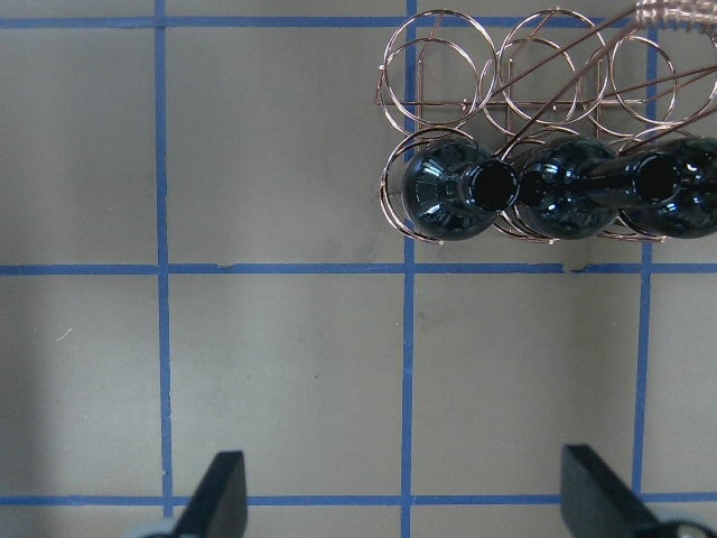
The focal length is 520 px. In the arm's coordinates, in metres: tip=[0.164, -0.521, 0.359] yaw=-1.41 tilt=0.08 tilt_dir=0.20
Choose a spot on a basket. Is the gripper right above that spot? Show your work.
Basket: at (450, 104)
Where the gripper would land: (375, 321)
Error right in the image: about 0.076 m
Error up in the image: about 0.213 m
Image right, in the arm's axes = (cos(yaw), sin(yaw)) = (cos(-1.41), sin(-1.41)) = (0.160, -0.987)
Image up, in the arm's axes = (-sin(yaw), cos(yaw)) = (0.987, 0.160)
Move = error right * image right + error up * image up = 0.076 * (0.160, -0.987) + 0.213 * (0.987, 0.160) = (0.222, -0.041) m
Goal = tip + move = (0.164, -0.521) + (0.222, -0.041) = (0.386, -0.562) m
Distance to move = sqrt(0.222^2 + (-0.041)^2) = 0.226 m
Lined up (within 0.02 m)? 0.226 >= 0.02, so no
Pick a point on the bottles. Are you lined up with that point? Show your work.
Bottles: at (448, 189)
Where the gripper would land: (375, 321)
Error right in the image: about 0.040 m
Error up in the image: about 0.103 m
Image right, in the arm's axes = (cos(yaw), sin(yaw)) = (cos(-1.41), sin(-1.41)) = (0.160, -0.987)
Image up, in the arm's axes = (-sin(yaw), cos(yaw)) = (0.987, 0.160)
Move = error right * image right + error up * image up = 0.040 * (0.160, -0.987) + 0.103 * (0.987, 0.160) = (0.108, -0.023) m
Goal = tip + move = (0.164, -0.521) + (0.108, -0.023) = (0.272, -0.544) m
Distance to move = sqrt(0.108^2 + (-0.023)^2) = 0.110 m
Lined up (within 0.02 m)? 0.110 >= 0.02, so no
